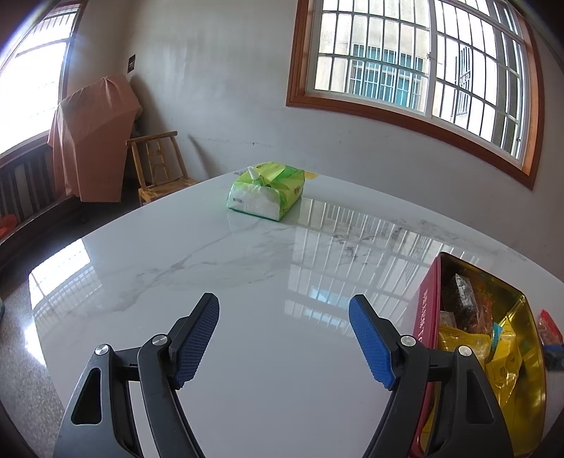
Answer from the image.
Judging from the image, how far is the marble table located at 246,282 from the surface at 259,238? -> About 8.5 cm
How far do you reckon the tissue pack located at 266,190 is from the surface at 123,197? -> About 193.1 cm
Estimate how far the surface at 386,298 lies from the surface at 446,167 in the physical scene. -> About 101.2 cm
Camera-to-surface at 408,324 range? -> About 18.4 cm
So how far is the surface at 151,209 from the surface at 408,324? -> About 41.8 cm
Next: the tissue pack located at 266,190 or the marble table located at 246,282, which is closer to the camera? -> The marble table
